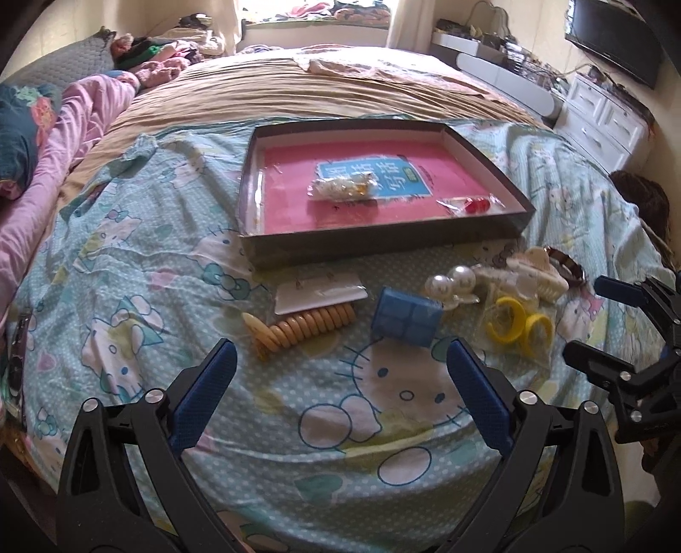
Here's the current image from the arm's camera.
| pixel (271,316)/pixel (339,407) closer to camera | pixel (339,407) |
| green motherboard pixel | not in this picture |
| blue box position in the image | (404,317) |
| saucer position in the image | not in frame |
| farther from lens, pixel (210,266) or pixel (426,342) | pixel (210,266) |
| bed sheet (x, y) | (128,272) |
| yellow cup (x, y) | not visible |
